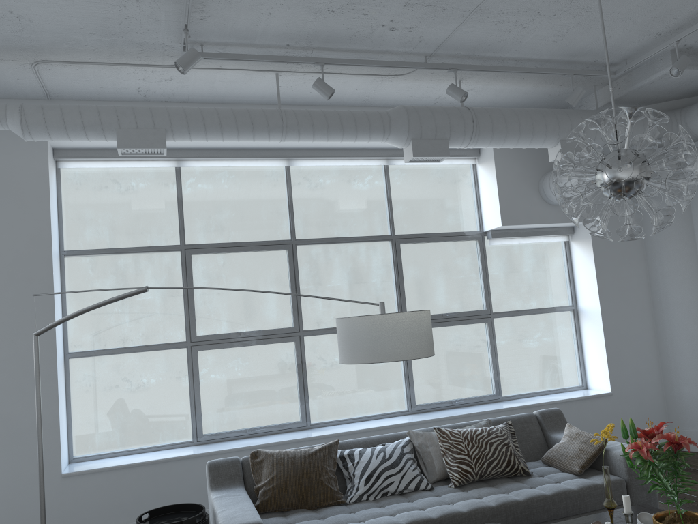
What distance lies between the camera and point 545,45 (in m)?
4.20

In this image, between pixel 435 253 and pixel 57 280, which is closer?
pixel 57 280

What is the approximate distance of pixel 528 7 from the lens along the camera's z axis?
365 cm

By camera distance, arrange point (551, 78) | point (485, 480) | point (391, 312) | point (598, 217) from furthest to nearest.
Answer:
point (391, 312)
point (551, 78)
point (485, 480)
point (598, 217)

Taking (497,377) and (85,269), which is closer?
(497,377)

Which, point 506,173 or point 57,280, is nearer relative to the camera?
point 57,280

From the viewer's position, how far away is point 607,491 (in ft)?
9.09

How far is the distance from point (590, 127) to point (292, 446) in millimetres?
3157

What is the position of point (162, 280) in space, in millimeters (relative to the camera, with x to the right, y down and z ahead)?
(-5510, 554, 17864)

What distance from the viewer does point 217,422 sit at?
18.1 metres

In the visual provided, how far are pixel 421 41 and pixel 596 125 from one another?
1.72m

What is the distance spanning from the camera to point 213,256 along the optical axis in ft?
66.6

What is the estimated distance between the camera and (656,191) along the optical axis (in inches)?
88.7

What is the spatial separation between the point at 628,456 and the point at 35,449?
368 centimetres

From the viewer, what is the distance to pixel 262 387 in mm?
20302

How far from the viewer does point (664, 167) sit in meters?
2.58

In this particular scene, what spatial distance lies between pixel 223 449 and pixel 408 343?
245cm

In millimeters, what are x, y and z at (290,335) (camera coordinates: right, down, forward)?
(-489, 608, 5014)

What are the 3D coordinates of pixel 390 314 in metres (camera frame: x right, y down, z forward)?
(0.18, 0.22, 2.53)

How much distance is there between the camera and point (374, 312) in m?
23.6

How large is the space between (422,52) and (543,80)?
1.28 m

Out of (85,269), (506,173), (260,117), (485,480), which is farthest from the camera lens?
(85,269)

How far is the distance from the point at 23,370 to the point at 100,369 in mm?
13062
